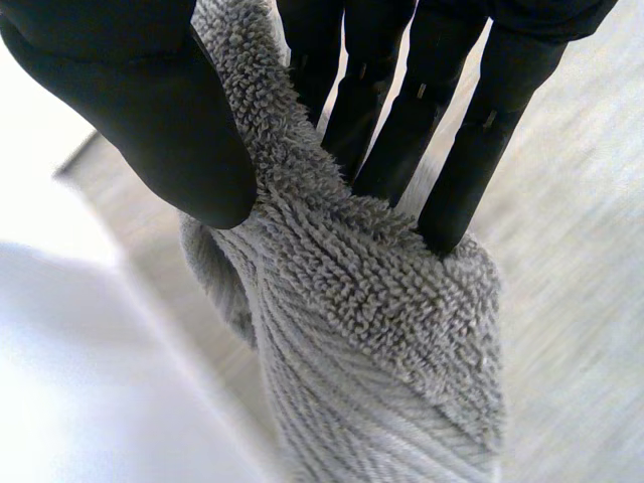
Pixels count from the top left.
> camera to pixel (x=506, y=263) distance pls
(Unit: cm) Roughly is fine.
51
> whats closer to the camera pixel (x=19, y=424) or pixel (x=31, y=244)
pixel (x=19, y=424)
> What's the straight distance from pixel (x=526, y=377) over to pixel (x=555, y=433)? (Unit: cm) Roughly is fine.
6
> Q: distance between pixel (x=639, y=129) and pixel (x=19, y=424)? (Unit: cm) Roughly is fine.
73
> Which is farther away in this picture, pixel (x=555, y=433) or pixel (x=109, y=447)?
pixel (x=555, y=433)
